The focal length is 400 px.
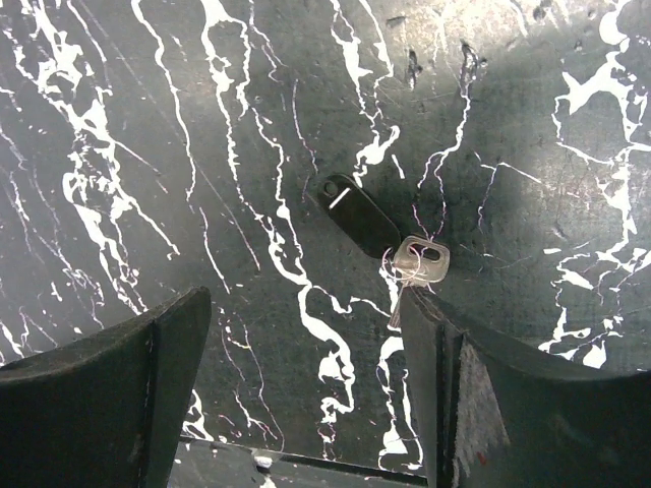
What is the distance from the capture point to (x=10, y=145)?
0.841 ft

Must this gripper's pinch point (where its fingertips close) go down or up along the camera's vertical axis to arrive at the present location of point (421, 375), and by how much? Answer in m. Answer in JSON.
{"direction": "down", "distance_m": 0.022}

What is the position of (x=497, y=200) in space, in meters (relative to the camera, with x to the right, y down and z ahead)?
(0.072, -0.020, 0.167)

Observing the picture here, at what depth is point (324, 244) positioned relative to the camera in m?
0.20

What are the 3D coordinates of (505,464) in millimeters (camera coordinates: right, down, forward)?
(32, 39, 71)

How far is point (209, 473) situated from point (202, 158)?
0.26 metres

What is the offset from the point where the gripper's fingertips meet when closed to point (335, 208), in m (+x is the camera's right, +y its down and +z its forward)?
(0.012, -0.035, 0.043)

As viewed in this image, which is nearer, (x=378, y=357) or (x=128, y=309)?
(x=378, y=357)

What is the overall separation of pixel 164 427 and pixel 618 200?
6.85 inches

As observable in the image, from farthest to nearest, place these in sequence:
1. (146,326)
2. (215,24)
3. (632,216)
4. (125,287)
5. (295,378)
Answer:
(125,287)
(295,378)
(215,24)
(632,216)
(146,326)

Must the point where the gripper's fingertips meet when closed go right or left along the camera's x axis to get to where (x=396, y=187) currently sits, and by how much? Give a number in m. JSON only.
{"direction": "right", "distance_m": 0.039}

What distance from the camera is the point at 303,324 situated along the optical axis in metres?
0.23

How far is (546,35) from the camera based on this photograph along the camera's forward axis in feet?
0.46

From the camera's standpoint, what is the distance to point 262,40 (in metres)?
0.17

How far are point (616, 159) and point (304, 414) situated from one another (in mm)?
217

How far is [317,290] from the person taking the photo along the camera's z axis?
216mm

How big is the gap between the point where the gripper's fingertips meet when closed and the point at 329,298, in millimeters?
68

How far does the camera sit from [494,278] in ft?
0.59

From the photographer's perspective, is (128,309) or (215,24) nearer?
(215,24)

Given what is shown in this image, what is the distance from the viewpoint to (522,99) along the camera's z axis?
150 millimetres

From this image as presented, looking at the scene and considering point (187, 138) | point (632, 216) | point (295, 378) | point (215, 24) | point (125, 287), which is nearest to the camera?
point (632, 216)

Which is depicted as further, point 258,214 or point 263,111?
point 258,214

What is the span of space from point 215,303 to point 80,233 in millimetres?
107

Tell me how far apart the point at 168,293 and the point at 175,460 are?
173 millimetres

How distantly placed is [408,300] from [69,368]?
10.0 centimetres

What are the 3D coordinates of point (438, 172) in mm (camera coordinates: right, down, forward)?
(48, -32, 171)

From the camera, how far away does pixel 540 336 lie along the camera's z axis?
183 mm
